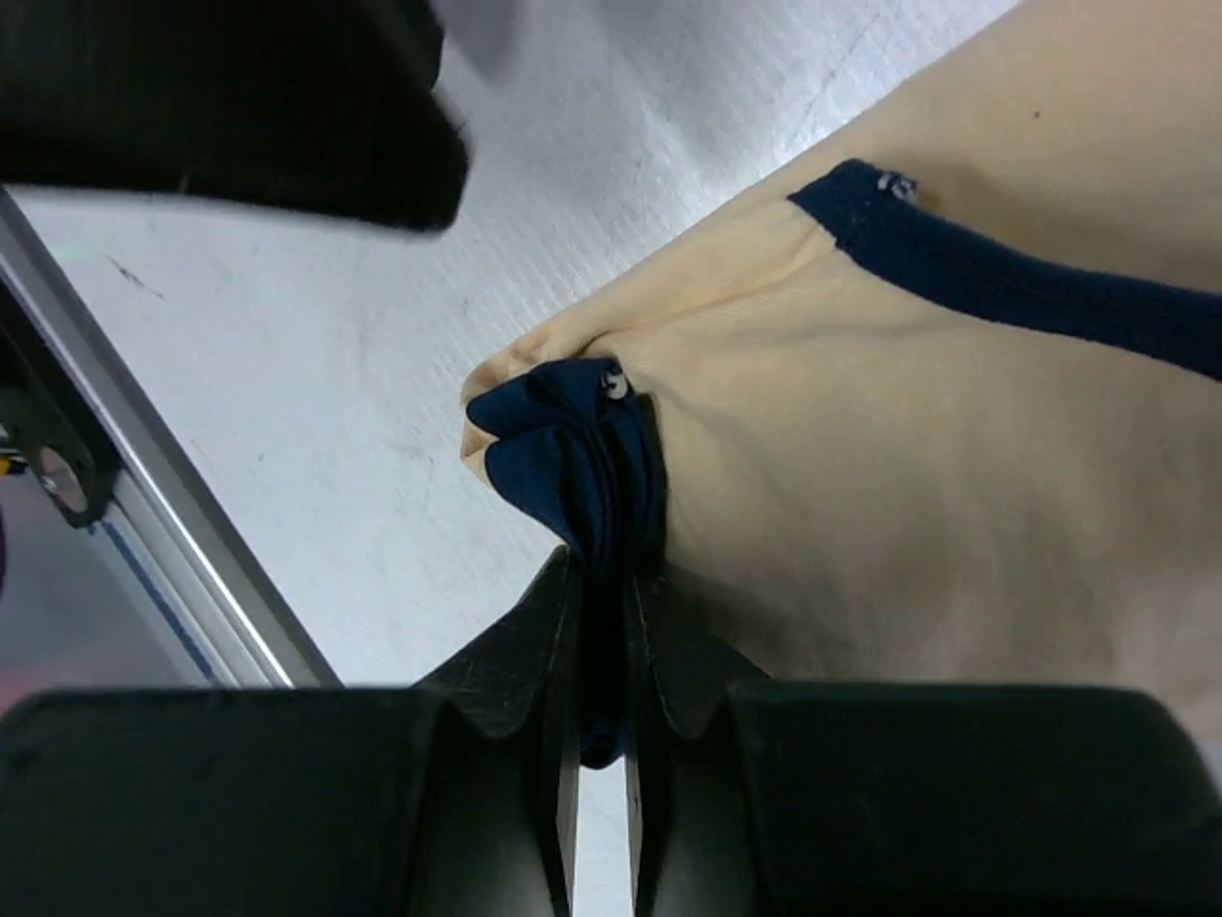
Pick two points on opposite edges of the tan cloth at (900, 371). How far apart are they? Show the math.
Physical span ≈ 10.9 cm
Endpoints: (476, 371), (1186, 371)
Span in pixels = 1186 - 476 = 710 px
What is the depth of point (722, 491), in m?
0.121
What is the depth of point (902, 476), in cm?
10.2
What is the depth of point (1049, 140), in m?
0.083
